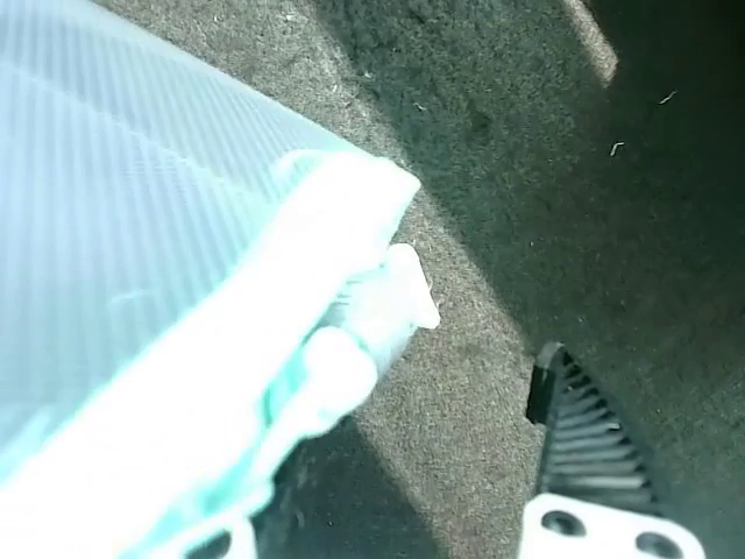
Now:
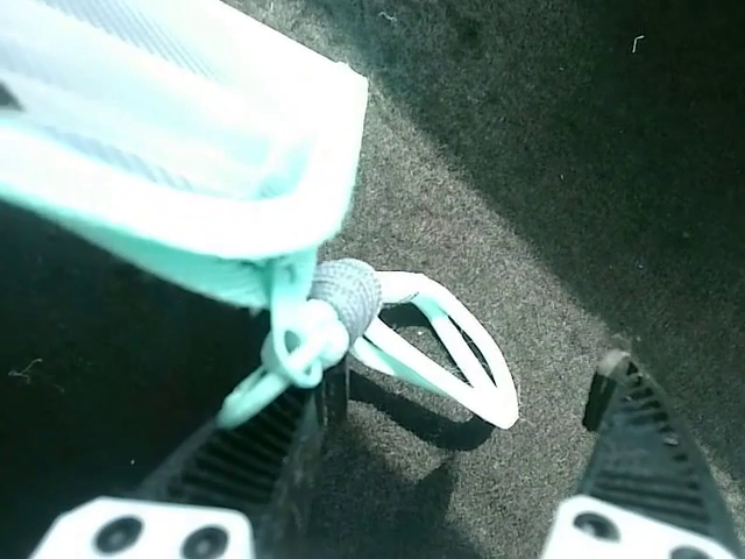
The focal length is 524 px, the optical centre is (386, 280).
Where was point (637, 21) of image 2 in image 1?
[623, 126]
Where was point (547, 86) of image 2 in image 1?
[535, 172]
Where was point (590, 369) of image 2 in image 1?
[523, 390]
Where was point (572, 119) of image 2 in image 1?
[549, 200]
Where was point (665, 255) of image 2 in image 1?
[602, 315]
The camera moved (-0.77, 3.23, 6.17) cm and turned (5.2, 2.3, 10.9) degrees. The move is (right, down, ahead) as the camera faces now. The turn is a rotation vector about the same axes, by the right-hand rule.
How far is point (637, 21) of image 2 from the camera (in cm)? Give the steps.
Match in image 1: (623, 126)
Lens distortion: small
With the camera's turn undone = (623, 126) rotated by (-5.2, -2.3, -10.9) degrees = (565, 140)
Parallax in y = 140 - 21 = 119 px
Pixels from centre = 140 - 280 = -140 px
Depth = (focal length * move down - pixels from centre * move ahead) / parallax = (524 * 3.23 - (-140) * 6.17) / 119 = (1692.52 - (-863.8)) / 119 = 2556.32 / 119 = 21.5 cm
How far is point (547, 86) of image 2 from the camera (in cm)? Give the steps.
Match in image 1: (535, 172)
Lens distortion: small
With the camera's turn undone = (535, 172) rotated by (-5.2, -2.3, -10.9) degrees = (492, 198)
Parallax in y = 198 - 86 = 112 px
Pixels from centre = 198 - 280 = -82 px
Depth = (focal length * move down - pixels from centre * move ahead) / parallax = (524 * 3.23 - (-82) * 6.17) / 112 = (1692.52 - (-505.94)) / 112 = 2198.46 / 112 = 19.6 cm
